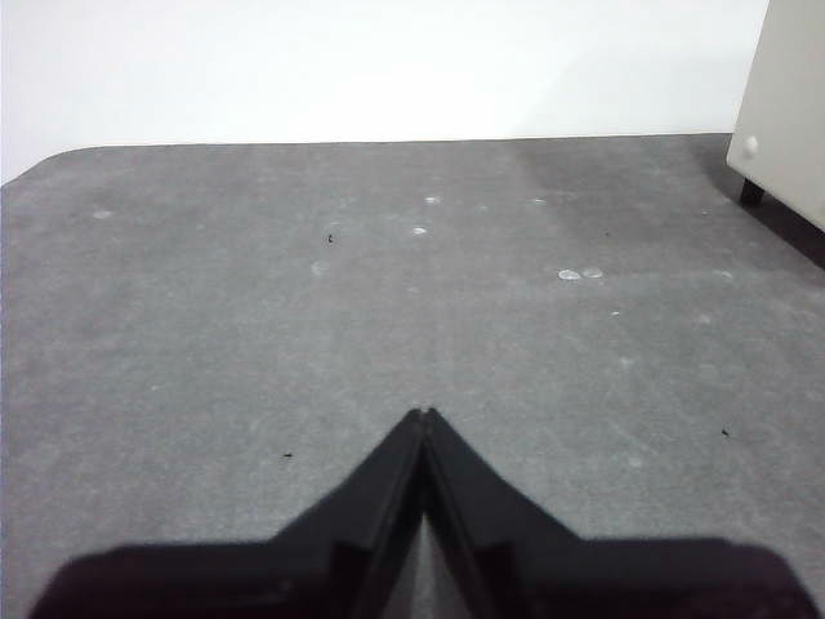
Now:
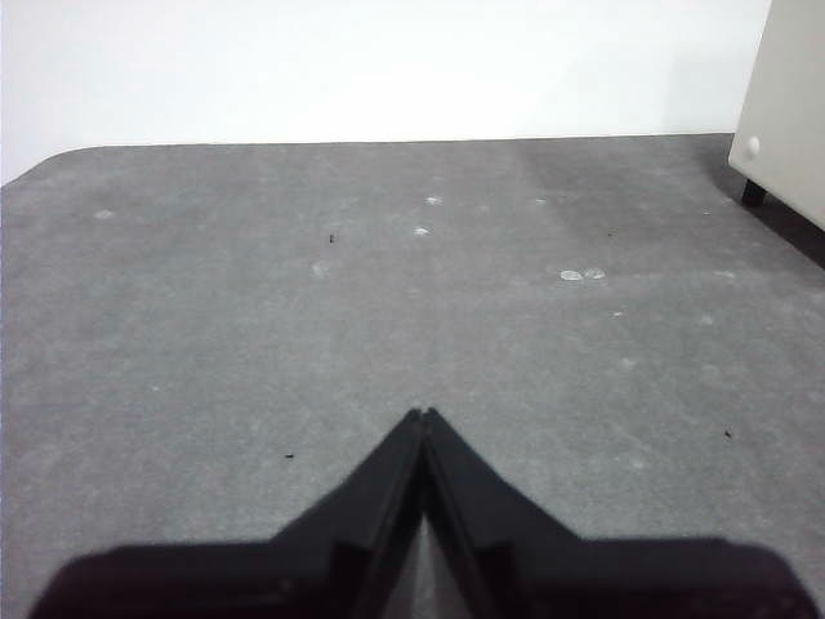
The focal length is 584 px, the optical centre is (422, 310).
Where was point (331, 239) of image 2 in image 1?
[330, 239]
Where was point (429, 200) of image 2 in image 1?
[428, 200]
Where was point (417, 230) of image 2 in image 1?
[415, 229]
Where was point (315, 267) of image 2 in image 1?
[314, 267]
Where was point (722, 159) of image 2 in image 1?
[720, 159]
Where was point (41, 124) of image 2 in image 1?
[41, 124]
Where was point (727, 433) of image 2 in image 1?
[725, 432]
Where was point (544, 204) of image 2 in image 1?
[543, 204]
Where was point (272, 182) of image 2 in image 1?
[271, 182]
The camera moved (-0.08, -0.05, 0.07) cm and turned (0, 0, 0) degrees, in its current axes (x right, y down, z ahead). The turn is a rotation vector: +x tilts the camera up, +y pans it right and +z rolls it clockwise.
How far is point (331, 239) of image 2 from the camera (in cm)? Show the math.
Match in image 1: (330, 239)
Lens distortion: small
Without the rotation = (330, 239) rotated by (0, 0, 0) degrees = (330, 239)
Shift in x = 330 - 331 = -1 px, too small to triangulate
Depth by eye ≈ 49.1 cm
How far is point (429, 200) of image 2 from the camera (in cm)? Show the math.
Match in image 1: (428, 200)
Lens distortion: small
Without the rotation = (428, 200) rotated by (0, 0, 0) degrees = (428, 200)
Shift in x = 428 - 429 = -1 px, too small to triangulate
Depth by eye ≈ 56.2 cm
